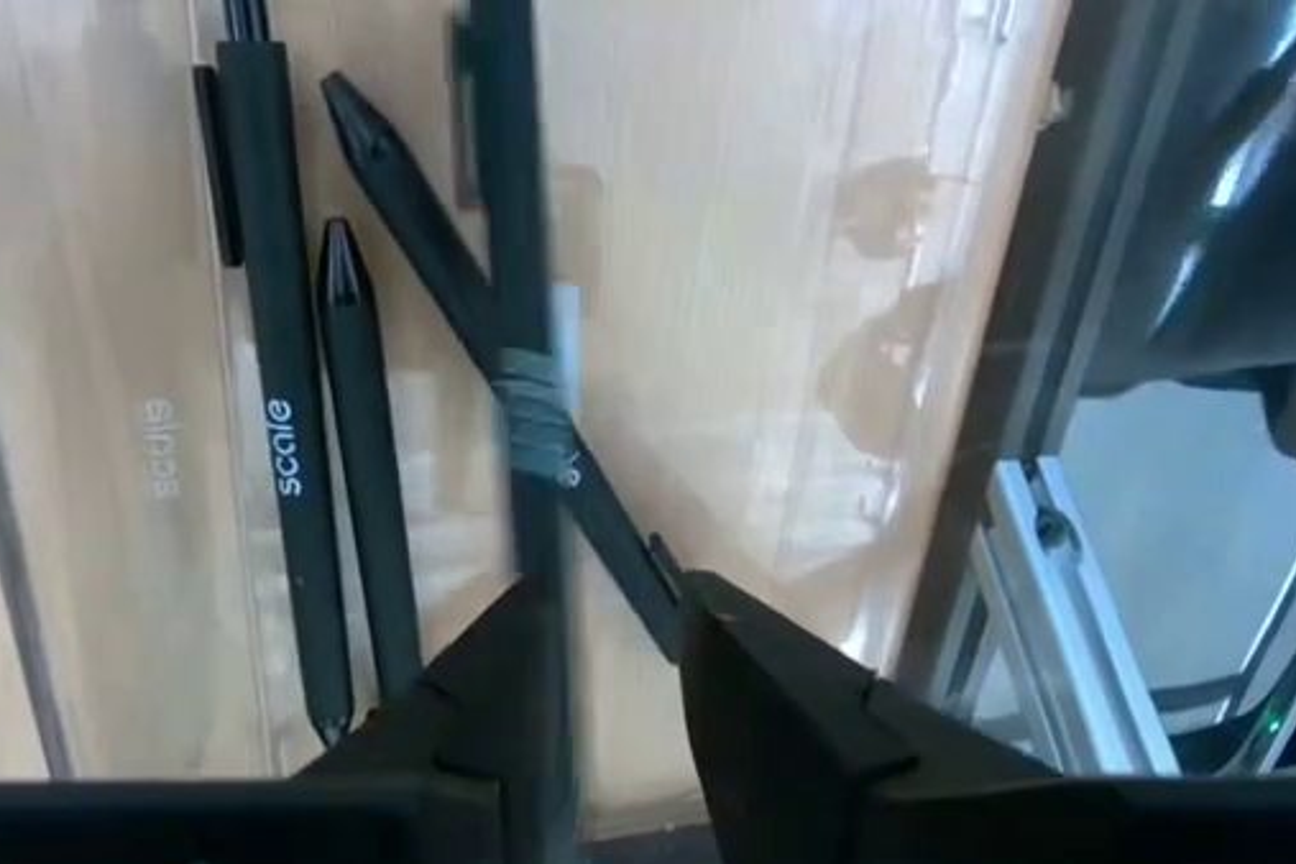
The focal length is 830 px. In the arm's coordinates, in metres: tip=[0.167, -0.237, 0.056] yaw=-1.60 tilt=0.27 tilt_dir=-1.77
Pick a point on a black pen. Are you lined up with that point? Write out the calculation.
Black pen: pixel (530, 282)
Going straight down, the gripper lands at: (504, 444)
Gap right in the picture ≈ 0.005 m
Gap up in the picture ≈ 0.033 m
Picture right, in the arm's axes = (cos(yaw), sin(yaw)) = (cos(-1.60), sin(-1.60)) = (-0.029, -1.000)
Picture up, in the arm's axes = (-sin(yaw), cos(yaw)) = (1.000, -0.029)
Move = gap right * picture right + gap up * picture up = 0.005 * (-0.029, -1.000) + 0.033 * (1.000, -0.029) = (0.033, -0.006) m
New position = tip + move = (0.167, -0.237) + (0.033, -0.006) = (0.200, -0.243) m
Distance to move = sqrt(0.033^2 + (-0.006)^2) = 0.034 m
Lined up (within 0.02 m)? 0.034 >= 0.02, so no
